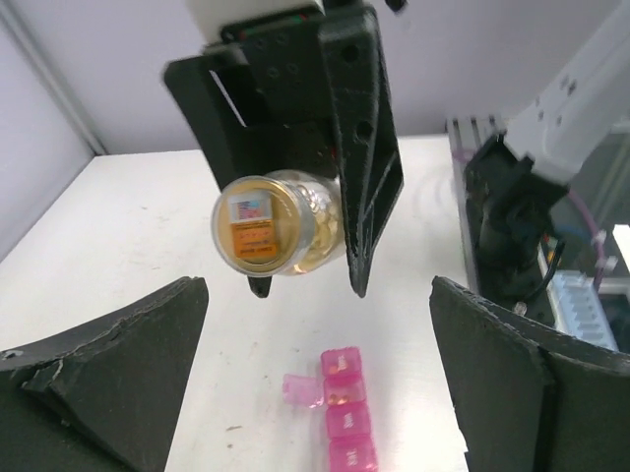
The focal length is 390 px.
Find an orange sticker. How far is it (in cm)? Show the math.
Pixel: (254, 236)
Edges: (234, 242), (275, 237)
Apparent size = √((275 − 234)² + (242 − 237)²) = 41 px
Actual size ≈ 1.7 cm
Distance = focal length × actual size ÷ apparent size = 390 × 1.7 ÷ 41 = 16.2 cm
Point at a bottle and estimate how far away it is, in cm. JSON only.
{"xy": [277, 220], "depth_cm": 15.0}
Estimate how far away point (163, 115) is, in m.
0.74
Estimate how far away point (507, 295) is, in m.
0.41
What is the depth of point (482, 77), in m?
0.61
